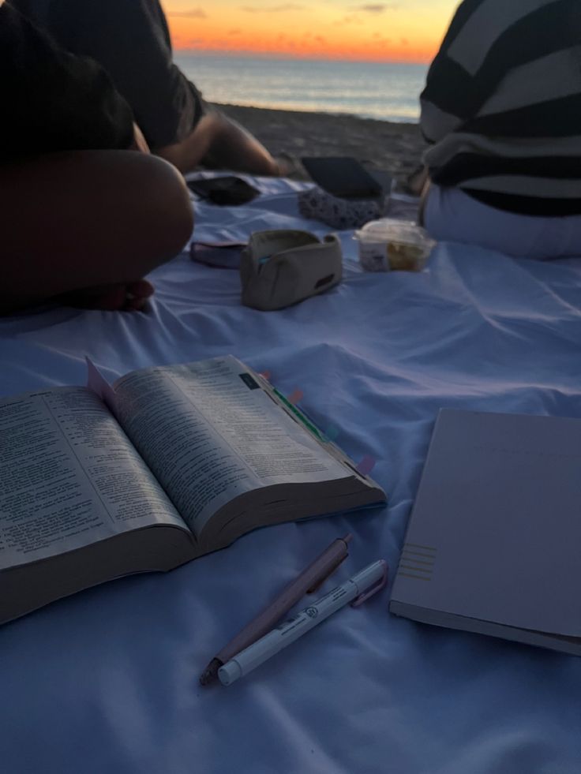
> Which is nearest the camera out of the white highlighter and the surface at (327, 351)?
the white highlighter
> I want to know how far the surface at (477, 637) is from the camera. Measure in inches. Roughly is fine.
26 in
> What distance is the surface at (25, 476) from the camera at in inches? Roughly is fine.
27 in
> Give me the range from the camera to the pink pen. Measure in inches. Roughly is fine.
25 in
